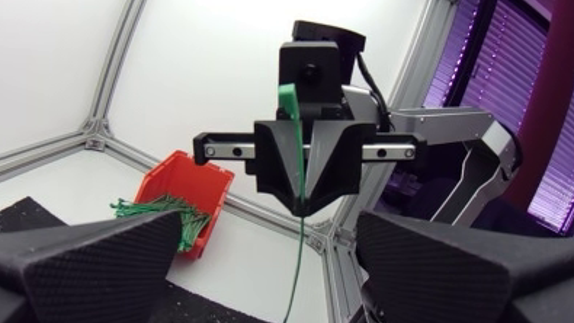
### Check whether the spot at pixel 547,95 lies at a greater depth than the spot at pixel 465,38. Format: JSON
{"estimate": false}

### How far back from the lens is the spot at pixel 395,72? (in centimetres) Format: JSON
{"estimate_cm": 76.5}

### Judge whether the spot at pixel 500,76 lies more than 500 cm away from the camera. Format: JSON
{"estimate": false}

### From where the camera is, is the spot at pixel 288,255 the more distant one compared to the spot at pixel 39,182? Format: JSON
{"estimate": true}

### Distance of the spot at pixel 143,120 from the lens? (in centimetres) Format: JSON
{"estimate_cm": 81.7}

